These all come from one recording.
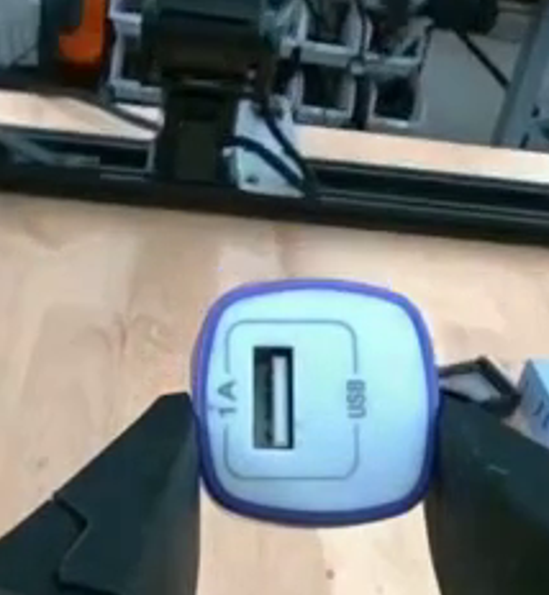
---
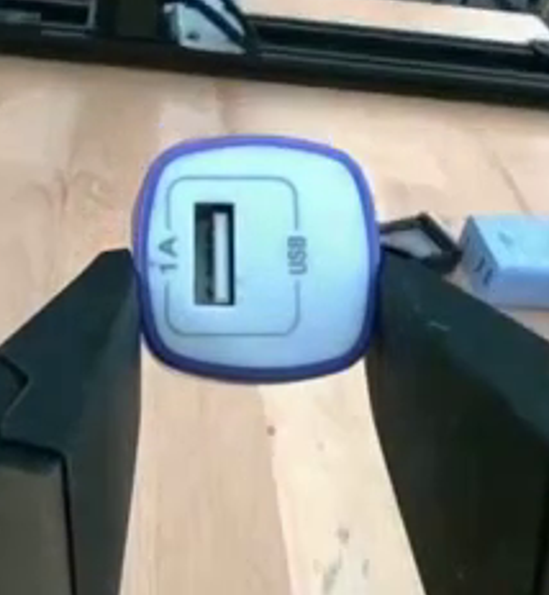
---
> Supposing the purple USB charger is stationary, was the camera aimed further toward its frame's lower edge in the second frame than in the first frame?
Yes
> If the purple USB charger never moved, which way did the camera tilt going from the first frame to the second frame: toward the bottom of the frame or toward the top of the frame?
Toward the bottom of the frame
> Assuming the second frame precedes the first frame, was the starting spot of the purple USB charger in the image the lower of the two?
No
